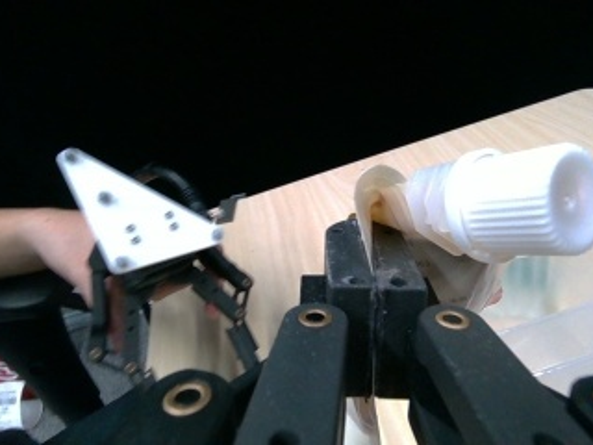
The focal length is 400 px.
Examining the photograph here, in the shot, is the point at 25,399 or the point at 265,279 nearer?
the point at 265,279

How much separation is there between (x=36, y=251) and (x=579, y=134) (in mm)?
565

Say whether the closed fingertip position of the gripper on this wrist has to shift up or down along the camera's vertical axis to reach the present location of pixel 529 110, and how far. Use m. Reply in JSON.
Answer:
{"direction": "up", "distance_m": 0.154}

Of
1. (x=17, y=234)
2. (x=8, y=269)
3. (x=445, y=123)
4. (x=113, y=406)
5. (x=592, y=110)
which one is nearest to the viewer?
(x=17, y=234)

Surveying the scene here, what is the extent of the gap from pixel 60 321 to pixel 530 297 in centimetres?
47.4

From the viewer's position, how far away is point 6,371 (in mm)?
1046

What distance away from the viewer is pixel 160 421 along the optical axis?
0.051 m

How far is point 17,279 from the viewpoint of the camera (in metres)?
0.385

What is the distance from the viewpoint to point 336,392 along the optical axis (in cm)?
5.3

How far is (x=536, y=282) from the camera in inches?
11.15

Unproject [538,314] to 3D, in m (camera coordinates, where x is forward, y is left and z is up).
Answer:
(0.296, -0.185, -0.070)

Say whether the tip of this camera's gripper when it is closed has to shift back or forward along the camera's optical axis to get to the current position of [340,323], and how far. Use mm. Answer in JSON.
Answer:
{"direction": "back", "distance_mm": 43}

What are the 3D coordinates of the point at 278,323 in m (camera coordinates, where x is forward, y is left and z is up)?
(0.357, 0.015, -0.089)

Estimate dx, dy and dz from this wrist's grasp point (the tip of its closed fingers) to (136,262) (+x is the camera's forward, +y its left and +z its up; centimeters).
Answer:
(11.0, 10.1, -1.5)

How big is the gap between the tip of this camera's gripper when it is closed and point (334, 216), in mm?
336

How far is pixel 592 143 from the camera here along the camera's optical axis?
433mm

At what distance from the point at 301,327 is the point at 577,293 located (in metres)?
0.269

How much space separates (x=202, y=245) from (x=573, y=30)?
46.57 inches

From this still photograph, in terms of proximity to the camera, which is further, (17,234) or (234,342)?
(17,234)

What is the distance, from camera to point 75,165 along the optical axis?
0.725 ft

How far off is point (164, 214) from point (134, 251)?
26 mm

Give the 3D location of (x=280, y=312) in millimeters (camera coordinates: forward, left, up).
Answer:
(365, 13, -81)

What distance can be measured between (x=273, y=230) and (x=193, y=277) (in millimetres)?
175

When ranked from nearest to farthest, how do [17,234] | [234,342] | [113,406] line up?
[234,342] → [17,234] → [113,406]

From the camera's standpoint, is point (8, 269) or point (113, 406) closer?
point (8, 269)

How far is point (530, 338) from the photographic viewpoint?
0.235m

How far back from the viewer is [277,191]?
0.509m
